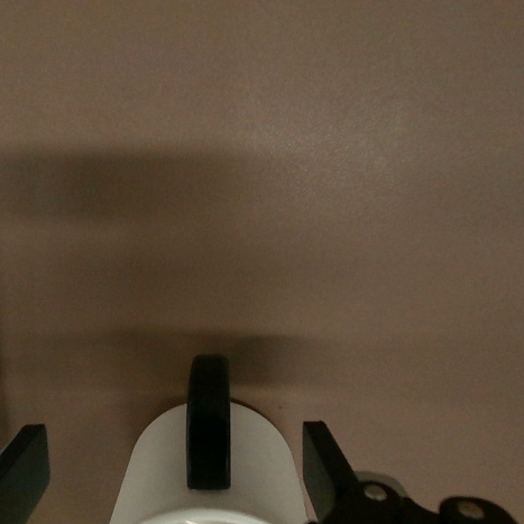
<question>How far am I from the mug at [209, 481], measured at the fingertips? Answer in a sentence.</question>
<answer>Distance from the claw tips to the mug at [209, 481] is estimated at 2 cm.</answer>
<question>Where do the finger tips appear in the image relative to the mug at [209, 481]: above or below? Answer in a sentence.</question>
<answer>The finger tips appear above the mug at [209, 481] in the image.</answer>
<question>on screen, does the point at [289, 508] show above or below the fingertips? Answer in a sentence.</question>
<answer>In the photo, the point at [289, 508] is below the fingertips.</answer>
